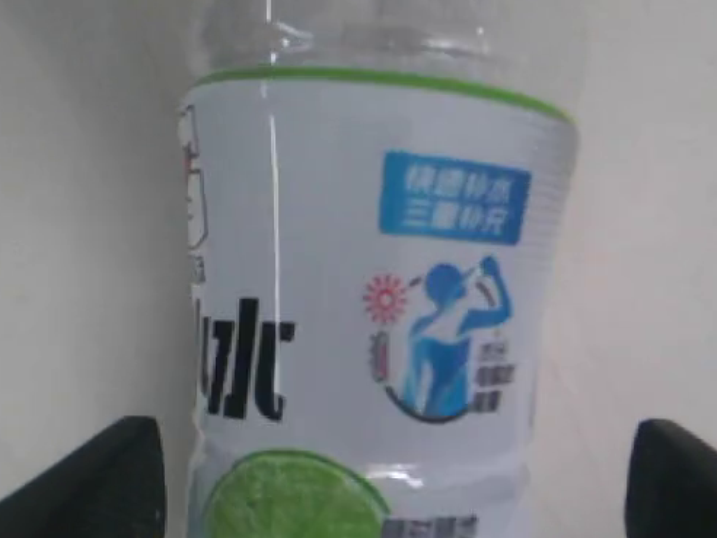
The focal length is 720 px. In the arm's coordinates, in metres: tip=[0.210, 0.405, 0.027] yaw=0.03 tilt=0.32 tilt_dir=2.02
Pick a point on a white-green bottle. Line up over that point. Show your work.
White-green bottle: pixel (369, 314)
Where the gripper would land: (392, 461)
Error right in the image: about -0.002 m
Error up in the image: about 0.027 m
Image right, in the arm's axes = (cos(yaw), sin(yaw)) = (cos(0.03), sin(0.03)) = (1.000, 0.030)
Image up, in the arm's axes = (-sin(yaw), cos(yaw)) = (-0.030, 1.000)
Move = error right * image right + error up * image up = -0.002 * (1.000, 0.030) + 0.027 * (-0.030, 1.000) = (-0.003, 0.027) m
Goal = tip + move = (0.210, 0.405) + (-0.003, 0.027) = (0.207, 0.432) m
Distance to move = sqrt((-0.003)^2 + 0.027^2) = 0.027 m
Lined up before the move (within 0.02 m)? 0.027 >= 0.02, so no
